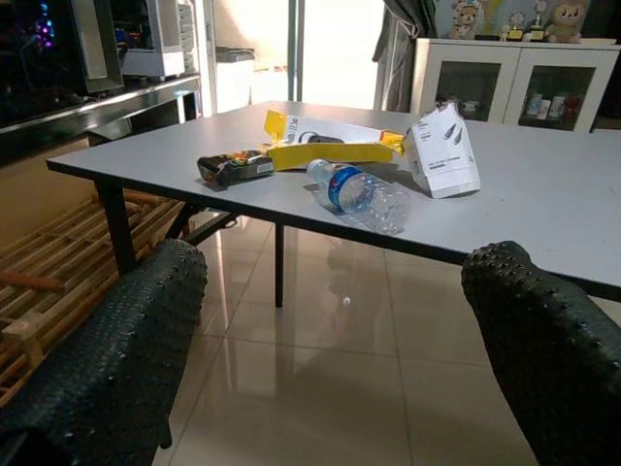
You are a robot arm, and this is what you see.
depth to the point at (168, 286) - 7.6 cm
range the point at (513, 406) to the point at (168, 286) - 7.3 cm
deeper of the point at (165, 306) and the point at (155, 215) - the point at (155, 215)
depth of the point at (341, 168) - 44.3 cm
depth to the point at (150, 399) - 6.7 cm
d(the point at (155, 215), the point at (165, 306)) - 96.8 cm
